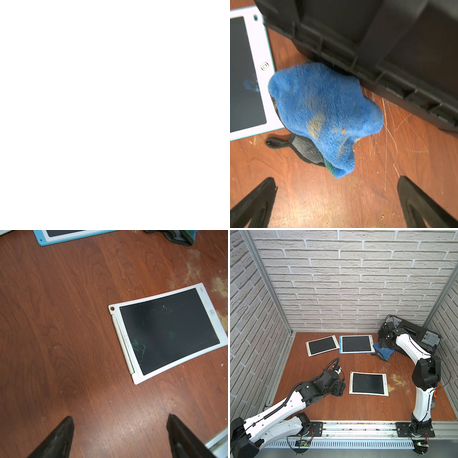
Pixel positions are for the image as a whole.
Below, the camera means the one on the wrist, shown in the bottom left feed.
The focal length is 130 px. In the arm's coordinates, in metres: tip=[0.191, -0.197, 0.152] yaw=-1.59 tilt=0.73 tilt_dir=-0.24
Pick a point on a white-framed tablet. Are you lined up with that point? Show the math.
White-framed tablet: at (169, 332)
Spot straight below the gripper: (106, 397)
Error right in the picture ≈ 0.133 m
Error up in the picture ≈ 0.122 m
Picture right, in the arm's axes = (cos(yaw), sin(yaw)) = (cos(-1.59), sin(-1.59)) = (-0.019, -1.000)
Picture up, in the arm's axes = (-sin(yaw), cos(yaw)) = (1.000, -0.019)
Move = error right × picture right + error up × picture up = 0.133 × (-0.019, -1.000) + 0.122 × (1.000, -0.019) = (0.119, -0.135) m
New position = tip + move = (0.191, -0.197) + (0.119, -0.135) = (0.310, -0.332) m
Distance to move = √(0.119² + (-0.135)²) = 0.180 m
Lined up (within 0.02 m)? 0.180 ≥ 0.02, so no
